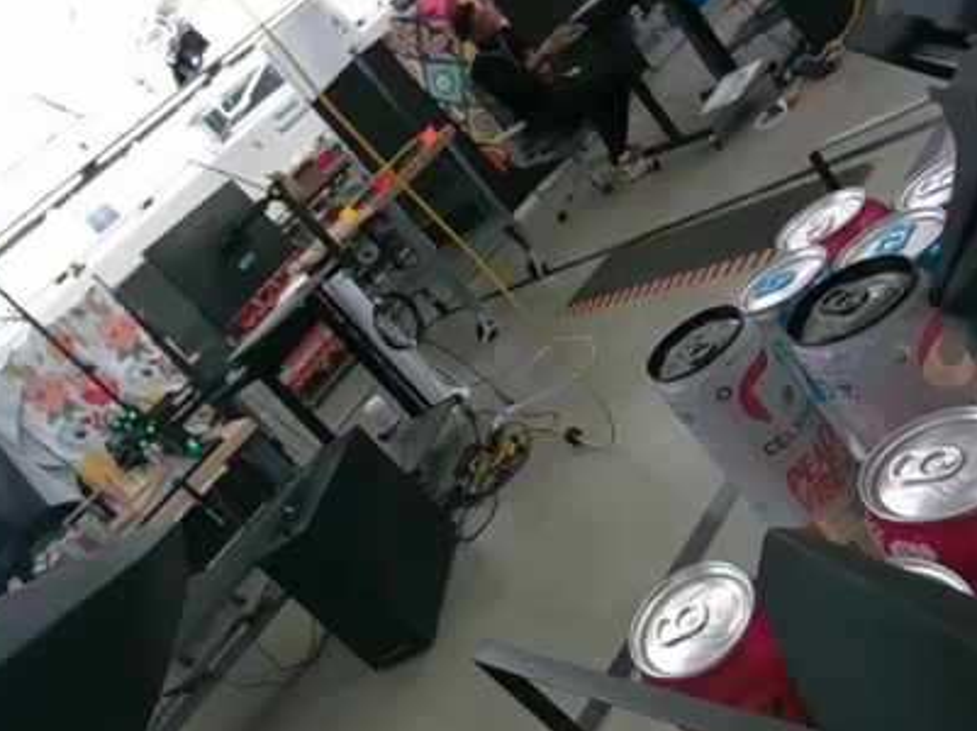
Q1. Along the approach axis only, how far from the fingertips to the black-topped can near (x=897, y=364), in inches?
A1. About 8.2 in.

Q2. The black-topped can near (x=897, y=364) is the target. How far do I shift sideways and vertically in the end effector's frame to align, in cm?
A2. The gripper should go 18.7 cm right and 3.0 cm down.

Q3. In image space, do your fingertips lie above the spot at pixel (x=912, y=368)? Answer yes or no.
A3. No.

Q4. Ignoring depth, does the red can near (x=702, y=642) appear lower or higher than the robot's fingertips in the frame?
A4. In the frame, the red can near (x=702, y=642) appears lower than the robot's fingertips.

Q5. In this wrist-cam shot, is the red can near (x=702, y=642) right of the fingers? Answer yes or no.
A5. yes

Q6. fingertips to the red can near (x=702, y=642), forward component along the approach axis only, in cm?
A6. About 14.9 cm along the axis.

